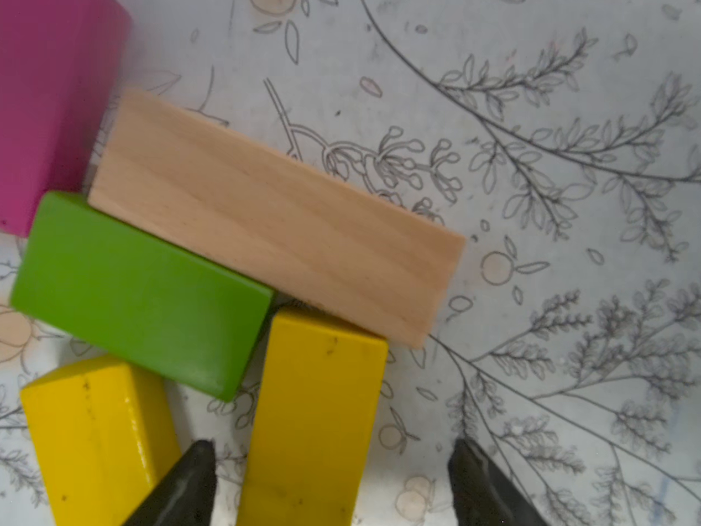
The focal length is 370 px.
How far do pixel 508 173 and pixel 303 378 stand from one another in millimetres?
76

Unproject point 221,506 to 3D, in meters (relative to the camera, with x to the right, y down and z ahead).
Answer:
(-0.039, 0.068, 0.113)

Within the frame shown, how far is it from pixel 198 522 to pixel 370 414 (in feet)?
0.152

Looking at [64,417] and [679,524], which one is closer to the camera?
[64,417]

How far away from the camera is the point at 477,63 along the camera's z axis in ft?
0.332

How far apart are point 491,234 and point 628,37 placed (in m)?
0.061

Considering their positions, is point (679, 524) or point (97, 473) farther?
point (679, 524)

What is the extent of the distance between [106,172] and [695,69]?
15.7 centimetres

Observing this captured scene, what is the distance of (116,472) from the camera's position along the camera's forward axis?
9.6cm

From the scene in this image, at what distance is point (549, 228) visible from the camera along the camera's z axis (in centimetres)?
10.7

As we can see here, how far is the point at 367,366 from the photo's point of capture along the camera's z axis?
3.74 inches

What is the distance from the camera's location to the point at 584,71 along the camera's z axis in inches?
4.03

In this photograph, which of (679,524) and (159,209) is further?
(679,524)

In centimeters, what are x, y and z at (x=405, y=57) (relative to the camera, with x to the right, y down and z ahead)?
(1.5, -5.2, 10.0)

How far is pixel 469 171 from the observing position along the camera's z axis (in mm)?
104

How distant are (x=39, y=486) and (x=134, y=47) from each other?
122 millimetres

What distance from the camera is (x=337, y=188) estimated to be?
0.091 metres

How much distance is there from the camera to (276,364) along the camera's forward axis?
9.6 centimetres

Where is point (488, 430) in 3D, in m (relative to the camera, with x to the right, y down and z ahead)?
(0.040, 0.045, 0.112)

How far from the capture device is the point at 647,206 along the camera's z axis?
10.7 centimetres

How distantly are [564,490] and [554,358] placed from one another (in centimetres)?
3.7
